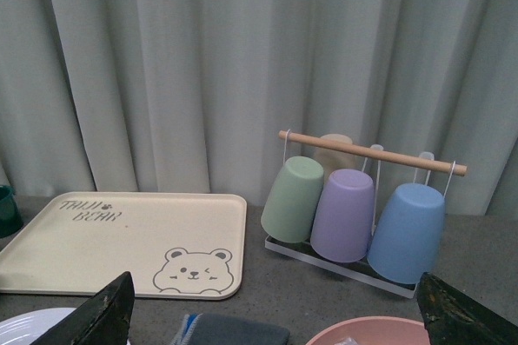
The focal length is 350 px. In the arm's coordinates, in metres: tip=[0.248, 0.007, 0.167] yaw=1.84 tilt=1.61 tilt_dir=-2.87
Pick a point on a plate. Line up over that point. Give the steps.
Plate: pixel (5, 338)
Going straight down, the gripper lands: below the picture
Gap right in the picture ≈ -0.295 m
Gap up in the picture ≈ 0.205 m
Picture right, in the arm's axes = (cos(yaw), sin(yaw)) = (cos(1.84), sin(1.84)) = (-0.266, 0.964)
Picture up, in the arm's axes = (-sin(yaw), cos(yaw)) = (-0.964, -0.266)
Move = gap right × picture right + gap up × picture up = -0.295 × (-0.266, 0.964) + 0.205 × (-0.964, -0.266) = (-0.119, -0.339) m
Goal = tip + move = (0.248, 0.007) + (-0.119, -0.339) = (0.129, -0.332) m
Distance to move = √((-0.119)² + (-0.339)²) = 0.359 m
Lined up before the move (within 0.02 m)? 0.359 ≥ 0.02, so no
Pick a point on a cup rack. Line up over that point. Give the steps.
Cup rack: pixel (372, 152)
Going straight down, the gripper lands: below the picture
Gap right in the picture ≈ 0.173 m
Gap up in the picture ≈ 0.386 m
Picture right, in the arm's axes = (cos(yaw), sin(yaw)) = (cos(1.84), sin(1.84)) = (-0.266, 0.964)
Picture up, in the arm's axes = (-sin(yaw), cos(yaw)) = (-0.964, -0.266)
Move = gap right × picture right + gap up × picture up = 0.173 × (-0.266, 0.964) + 0.386 × (-0.964, -0.266) = (-0.418, 0.064) m
Goal = tip + move = (0.248, 0.007) + (-0.418, 0.064) = (-0.170, 0.071) m
Distance to move = √((-0.418)² + 0.064²) = 0.423 m
Lined up before the move (within 0.02 m)? 0.423 ≥ 0.02, so no
